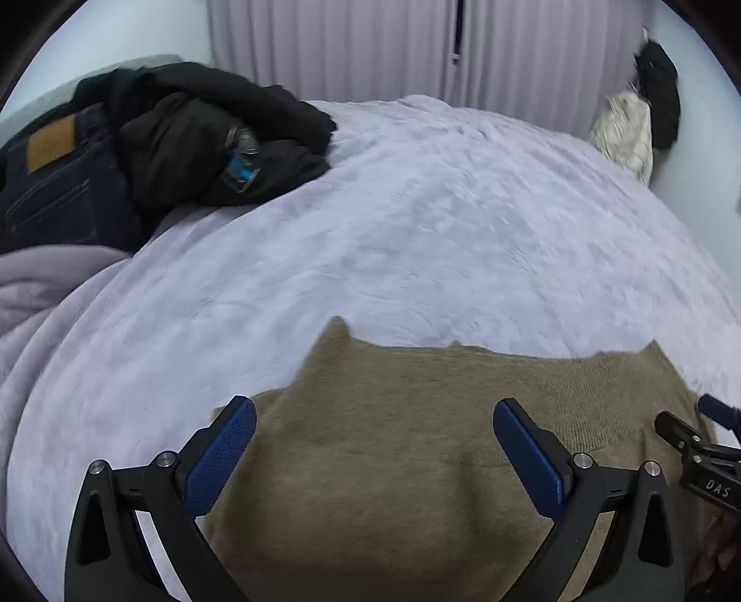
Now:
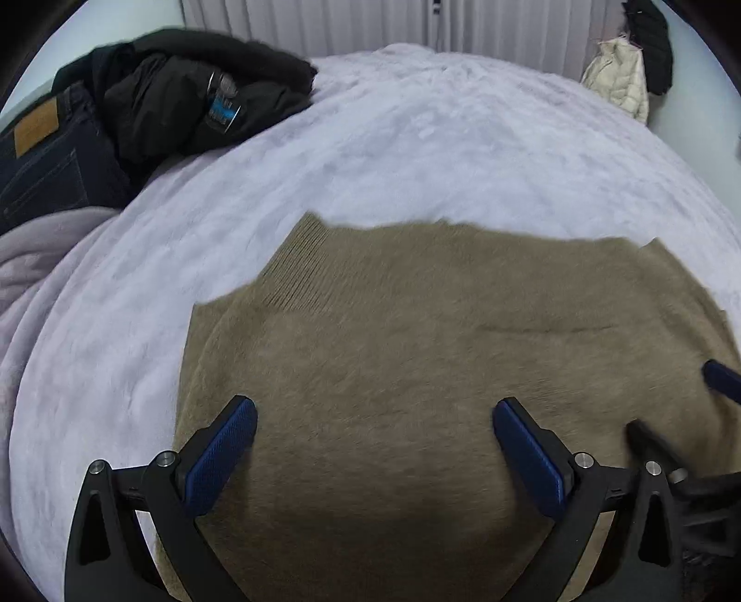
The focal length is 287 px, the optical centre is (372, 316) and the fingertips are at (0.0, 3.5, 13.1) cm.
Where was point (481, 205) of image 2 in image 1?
[493, 321]
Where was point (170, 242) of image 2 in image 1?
[184, 319]
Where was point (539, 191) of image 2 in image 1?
[548, 299]
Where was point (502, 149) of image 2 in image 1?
[516, 247]
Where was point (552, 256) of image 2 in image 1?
[554, 383]
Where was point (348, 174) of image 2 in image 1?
[366, 273]
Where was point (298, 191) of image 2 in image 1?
[317, 287]
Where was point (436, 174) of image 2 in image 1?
[452, 279]
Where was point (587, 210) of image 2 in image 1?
[591, 315]
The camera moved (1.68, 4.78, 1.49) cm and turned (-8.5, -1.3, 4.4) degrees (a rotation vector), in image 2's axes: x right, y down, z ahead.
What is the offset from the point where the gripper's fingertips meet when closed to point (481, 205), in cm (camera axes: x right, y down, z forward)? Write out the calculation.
In image 1: (493, 321)
Lens distortion: too large to triangulate
Estimated depth ≈ 18.7 cm
Right of the camera ≈ 7.9 cm
Down from the camera ≈ -8.1 cm
Offset = (right, down, depth) - fingertips = (7.9, -8.1, 18.7) - (0.0, 3.5, 13.1) = (7.9, -11.6, 5.6) cm
Between the fingers? no
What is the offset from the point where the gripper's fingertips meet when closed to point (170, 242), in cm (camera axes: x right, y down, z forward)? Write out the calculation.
In image 1: (184, 319)
Lens distortion: too large to triangulate
Estimated depth ≈ 20.2 cm
Right of the camera ≈ -17.9 cm
Down from the camera ≈ -6.6 cm
Offset = (right, down, depth) - fingertips = (-17.9, -6.6, 20.2) - (0.0, 3.5, 13.1) = (-17.9, -10.1, 7.1) cm
Between the fingers? no
